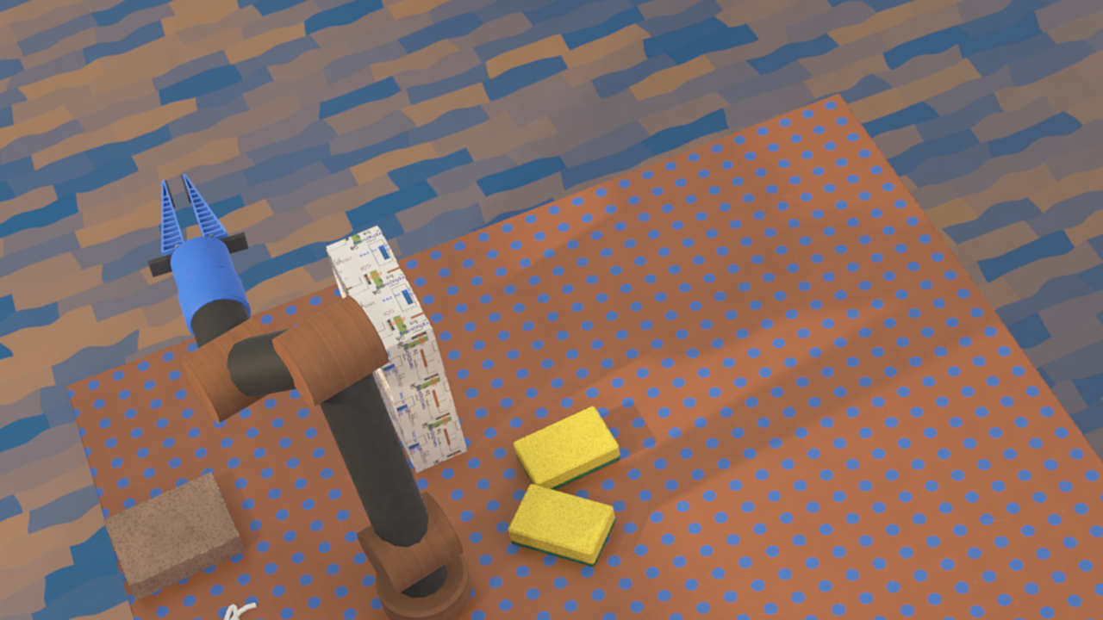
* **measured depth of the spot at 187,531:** 2.14 meters.
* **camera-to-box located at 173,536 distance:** 2.14 meters.
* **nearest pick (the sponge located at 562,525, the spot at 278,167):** The sponge located at 562,525.
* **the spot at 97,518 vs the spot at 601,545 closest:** The spot at 601,545.
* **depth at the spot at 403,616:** 2.04 meters.
